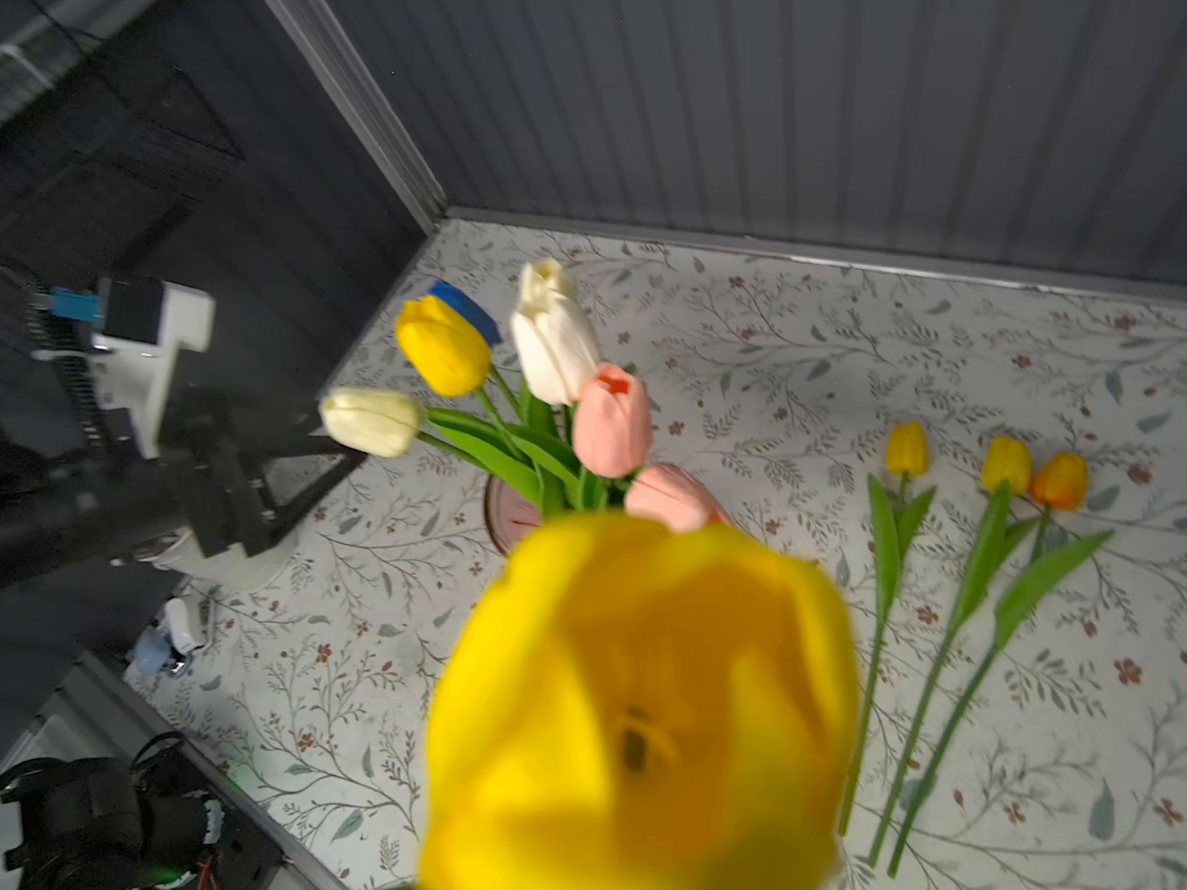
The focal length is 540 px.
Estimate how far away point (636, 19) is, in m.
0.521
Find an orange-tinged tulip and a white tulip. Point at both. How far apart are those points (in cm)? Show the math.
Orange-tinged tulip: at (611, 430), depth ≈ 22.1 cm
White tulip: at (552, 333), depth ≈ 22.1 cm
Gap across the image ≈ 4.4 cm
Depth gap = 22.1 − 22.1 = 0.0 cm
Total distance = √(gap across the image² + depth gap²) = √(4.4² + 0.0²) = 4.4 cm
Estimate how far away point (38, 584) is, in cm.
60.5
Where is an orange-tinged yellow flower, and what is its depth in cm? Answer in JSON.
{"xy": [1061, 480], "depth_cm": 41.2}
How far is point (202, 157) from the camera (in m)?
0.537
